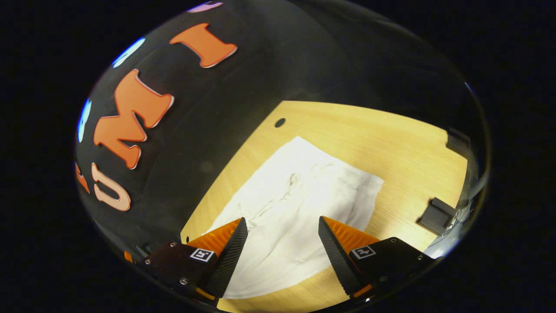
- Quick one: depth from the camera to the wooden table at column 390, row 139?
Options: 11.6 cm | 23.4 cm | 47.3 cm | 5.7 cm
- 23.4 cm
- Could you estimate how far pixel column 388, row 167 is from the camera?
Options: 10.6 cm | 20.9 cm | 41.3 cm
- 20.9 cm
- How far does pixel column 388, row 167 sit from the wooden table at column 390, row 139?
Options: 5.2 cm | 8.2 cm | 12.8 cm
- 8.2 cm
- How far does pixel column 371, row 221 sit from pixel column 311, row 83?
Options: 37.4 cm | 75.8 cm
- 75.8 cm
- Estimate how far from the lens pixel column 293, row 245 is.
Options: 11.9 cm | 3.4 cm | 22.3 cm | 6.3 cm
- 22.3 cm
